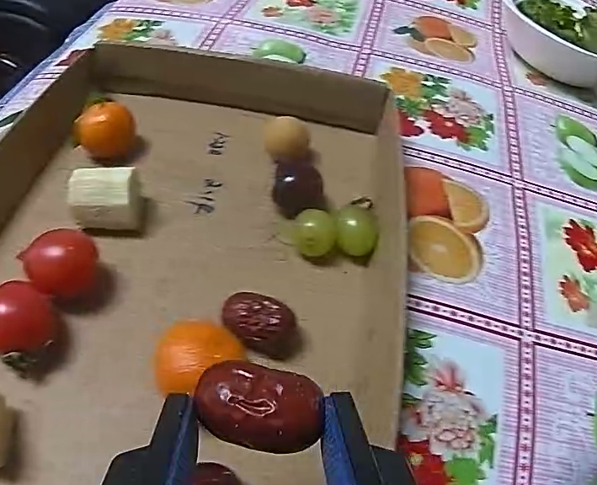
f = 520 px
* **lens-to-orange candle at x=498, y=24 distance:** orange candle not visible
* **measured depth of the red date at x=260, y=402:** 4.4 inches
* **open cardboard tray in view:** yep
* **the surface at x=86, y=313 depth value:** 8.5 inches
